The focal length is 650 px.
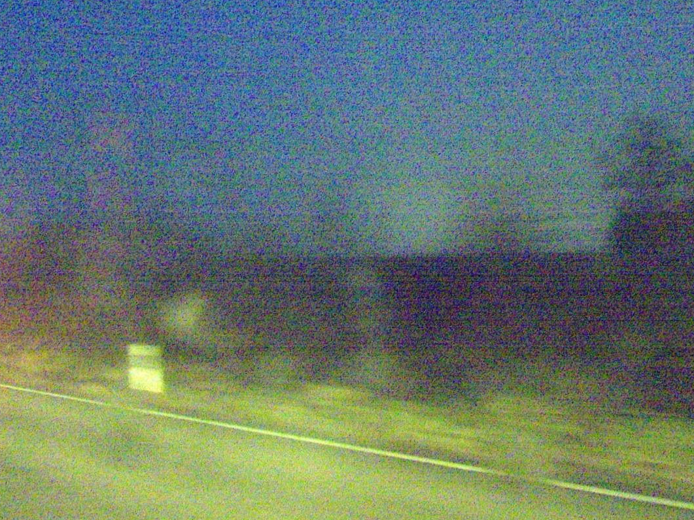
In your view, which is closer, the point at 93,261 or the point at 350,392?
the point at 350,392

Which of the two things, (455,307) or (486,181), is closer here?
(486,181)

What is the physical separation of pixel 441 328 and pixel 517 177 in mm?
2889

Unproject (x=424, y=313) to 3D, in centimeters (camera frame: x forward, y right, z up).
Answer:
(1274, 155, -102)

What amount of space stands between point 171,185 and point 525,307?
1286 centimetres

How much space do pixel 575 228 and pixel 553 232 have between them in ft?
1.23

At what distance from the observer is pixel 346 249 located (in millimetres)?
14727

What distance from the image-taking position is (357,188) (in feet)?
50.7

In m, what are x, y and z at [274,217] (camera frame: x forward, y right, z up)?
(16.73, -1.78, 1.03)

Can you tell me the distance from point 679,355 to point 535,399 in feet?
7.15

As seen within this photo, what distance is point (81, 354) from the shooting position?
75.9 ft

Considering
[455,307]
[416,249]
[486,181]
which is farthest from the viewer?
[416,249]

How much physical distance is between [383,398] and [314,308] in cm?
466

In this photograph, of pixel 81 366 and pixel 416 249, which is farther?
pixel 81 366

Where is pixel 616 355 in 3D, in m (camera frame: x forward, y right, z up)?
(9.27, 3.99, -1.36)

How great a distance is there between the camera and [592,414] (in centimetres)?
837

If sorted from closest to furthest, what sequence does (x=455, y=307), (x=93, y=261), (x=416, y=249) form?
1. (x=455, y=307)
2. (x=416, y=249)
3. (x=93, y=261)

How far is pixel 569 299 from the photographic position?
10.1 metres

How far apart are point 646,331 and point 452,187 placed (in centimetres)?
425

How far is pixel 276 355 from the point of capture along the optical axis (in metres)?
15.5

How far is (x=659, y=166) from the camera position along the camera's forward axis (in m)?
9.13

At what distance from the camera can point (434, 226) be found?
1209cm

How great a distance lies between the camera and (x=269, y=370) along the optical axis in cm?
1502
